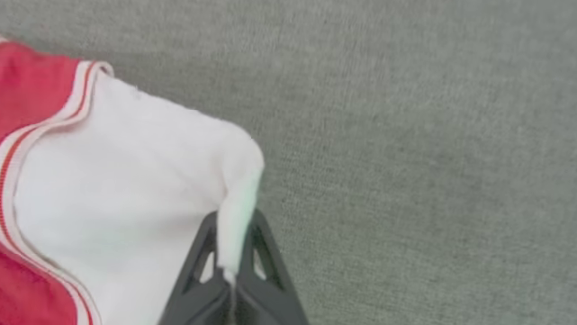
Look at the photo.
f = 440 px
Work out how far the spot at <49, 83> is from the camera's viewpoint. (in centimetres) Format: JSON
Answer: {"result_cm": 17.5}
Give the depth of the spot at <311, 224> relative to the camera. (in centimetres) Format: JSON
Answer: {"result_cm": 20.3}
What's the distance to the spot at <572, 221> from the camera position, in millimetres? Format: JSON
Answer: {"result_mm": 210}
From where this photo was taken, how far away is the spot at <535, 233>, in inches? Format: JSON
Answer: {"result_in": 8.2}
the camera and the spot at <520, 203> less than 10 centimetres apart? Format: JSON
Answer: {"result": false}
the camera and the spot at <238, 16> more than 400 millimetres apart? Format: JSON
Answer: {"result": false}
